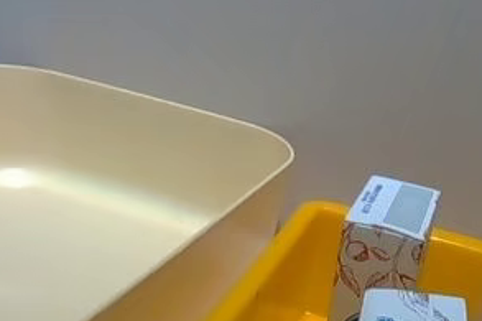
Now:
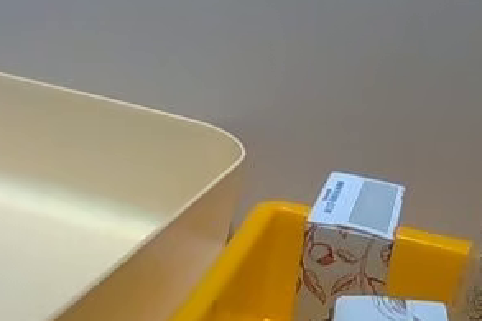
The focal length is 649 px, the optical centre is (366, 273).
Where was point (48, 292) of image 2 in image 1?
[109, 279]
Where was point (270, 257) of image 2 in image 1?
[312, 253]
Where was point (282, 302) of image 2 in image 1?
[321, 295]
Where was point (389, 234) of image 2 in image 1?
[420, 235]
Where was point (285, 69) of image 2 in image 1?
[333, 78]
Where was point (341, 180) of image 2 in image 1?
[380, 183]
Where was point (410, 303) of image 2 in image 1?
[432, 297]
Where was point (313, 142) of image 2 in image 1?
[357, 146]
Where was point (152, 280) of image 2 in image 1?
[202, 270]
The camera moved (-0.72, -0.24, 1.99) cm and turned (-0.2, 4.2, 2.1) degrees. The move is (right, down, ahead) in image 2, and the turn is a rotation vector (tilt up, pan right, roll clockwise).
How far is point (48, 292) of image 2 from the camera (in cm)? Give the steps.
Match in image 1: (109, 279)
Lens distortion: small
With the camera's turn undone = (109, 279) rotated by (0.2, -4.2, -2.1) degrees = (53, 288)
Parallax in x = 53 - 48 = 5 px, too small to triangulate
Depth by eye ~ 34.7 cm
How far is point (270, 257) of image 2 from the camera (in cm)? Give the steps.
Match in image 1: (312, 253)
Lens distortion: small
With the camera's turn undone = (312, 253) rotated by (0.2, -4.2, -2.1) degrees = (263, 253)
Parallax in x = 263 - 270 = -7 px, too small to triangulate
Depth by eye ~ 32.5 cm
